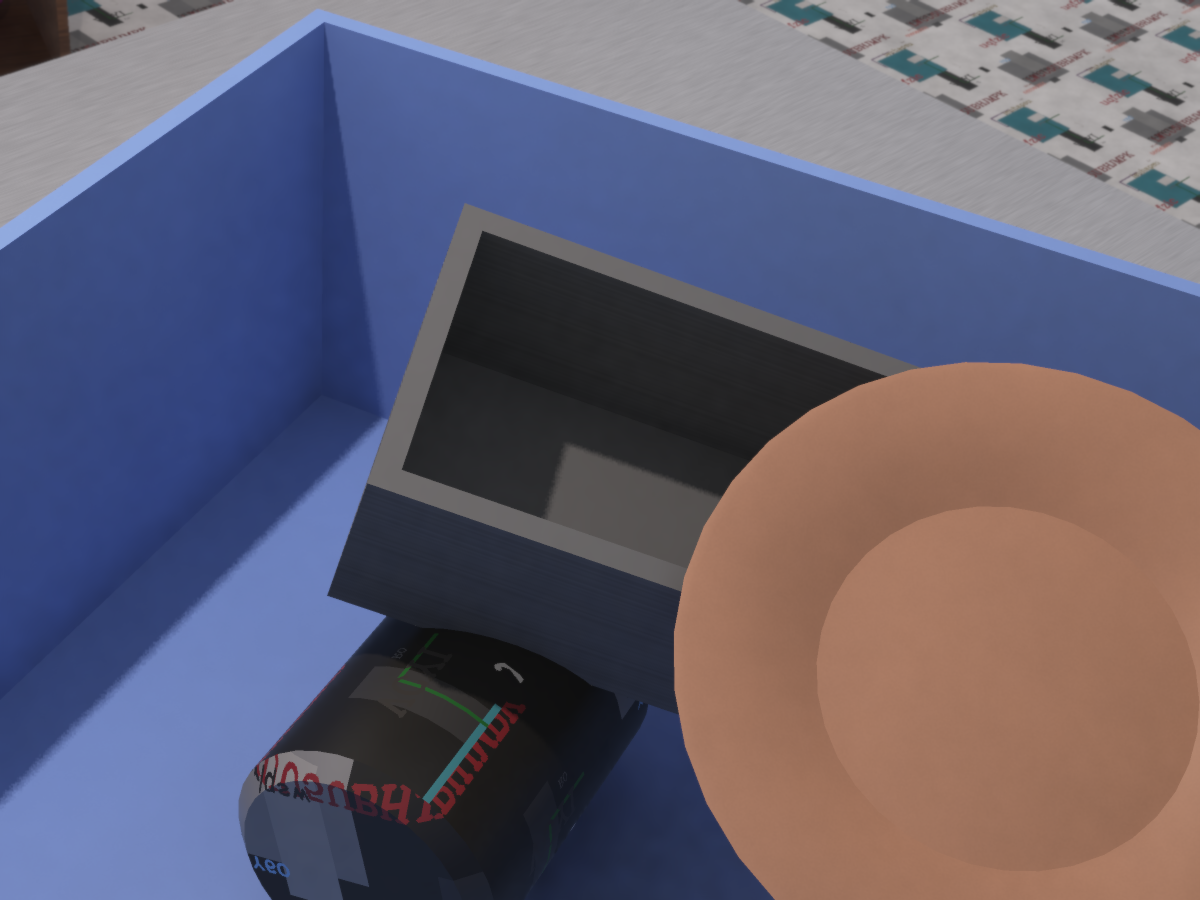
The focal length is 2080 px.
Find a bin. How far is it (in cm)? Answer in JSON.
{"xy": [576, 443], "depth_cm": 67.1}
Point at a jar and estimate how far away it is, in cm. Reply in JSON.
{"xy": [431, 772], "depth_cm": 58.0}
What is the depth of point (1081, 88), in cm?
271.3
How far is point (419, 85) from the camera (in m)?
0.74
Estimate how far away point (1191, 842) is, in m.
0.55
